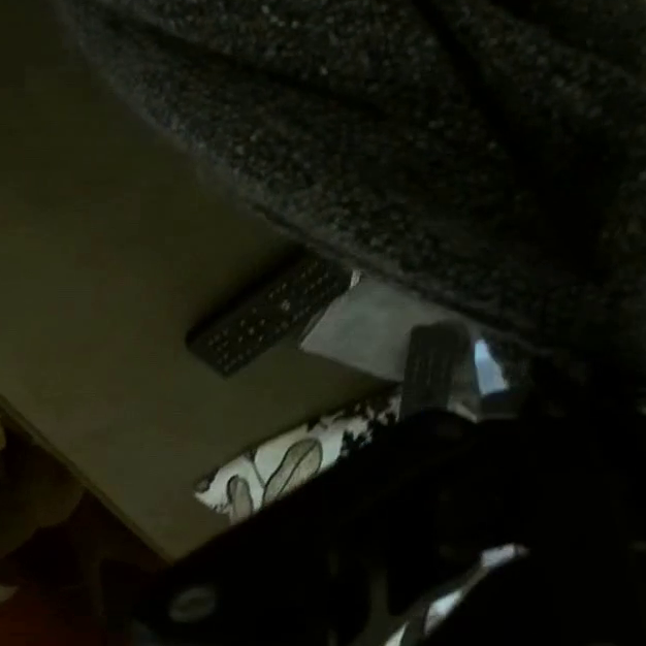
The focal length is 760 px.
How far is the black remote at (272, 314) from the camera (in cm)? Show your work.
Real size: about 5.5 cm
Endpoints: (252, 285), (286, 334)
Apparent size = sqrt((286 - 252)^2 + (334 - 285)^2) = 60 px
Depth = focal length * real size / apparent size = 760 * 5.5 / 60 = 69.7 cm
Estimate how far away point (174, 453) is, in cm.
75.4
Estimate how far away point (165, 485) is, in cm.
77.8
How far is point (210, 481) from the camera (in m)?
0.781
